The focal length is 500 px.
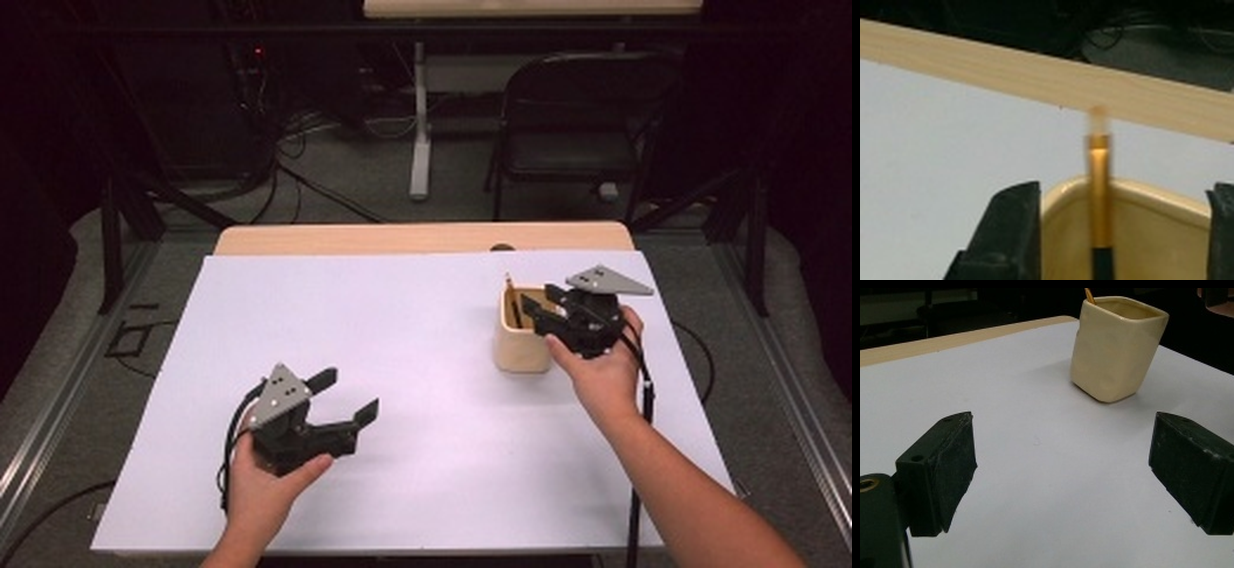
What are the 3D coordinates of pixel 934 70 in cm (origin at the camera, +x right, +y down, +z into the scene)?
(-11.1, -6.8, 51.6)

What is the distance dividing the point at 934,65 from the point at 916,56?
0.033 metres

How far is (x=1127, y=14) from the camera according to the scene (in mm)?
2057

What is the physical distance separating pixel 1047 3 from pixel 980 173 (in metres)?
1.405

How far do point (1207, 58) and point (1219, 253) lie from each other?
5.767ft

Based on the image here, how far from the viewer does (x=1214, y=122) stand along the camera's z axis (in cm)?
39.9

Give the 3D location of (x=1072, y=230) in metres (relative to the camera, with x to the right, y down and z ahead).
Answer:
(0.009, 0.030, 0.163)

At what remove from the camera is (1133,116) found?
418 mm

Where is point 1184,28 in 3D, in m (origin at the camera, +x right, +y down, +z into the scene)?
(0.522, -0.417, 1.896)

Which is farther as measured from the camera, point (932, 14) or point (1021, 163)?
point (932, 14)

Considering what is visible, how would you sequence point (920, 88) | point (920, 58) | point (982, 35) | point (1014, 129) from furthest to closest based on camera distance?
point (982, 35), point (920, 58), point (920, 88), point (1014, 129)

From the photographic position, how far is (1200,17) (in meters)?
1.995

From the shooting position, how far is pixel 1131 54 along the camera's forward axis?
5.961 ft

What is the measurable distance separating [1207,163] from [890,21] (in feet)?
4.536

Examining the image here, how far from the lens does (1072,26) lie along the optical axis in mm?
1805

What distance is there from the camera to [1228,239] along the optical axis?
0.292 feet

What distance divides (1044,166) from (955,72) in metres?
0.205

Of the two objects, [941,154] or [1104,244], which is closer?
[1104,244]

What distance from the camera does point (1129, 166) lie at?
0.333 metres

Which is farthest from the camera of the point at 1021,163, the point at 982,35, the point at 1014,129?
the point at 982,35

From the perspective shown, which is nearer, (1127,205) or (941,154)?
(1127,205)

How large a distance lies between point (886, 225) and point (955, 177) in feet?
0.182

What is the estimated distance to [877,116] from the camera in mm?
421
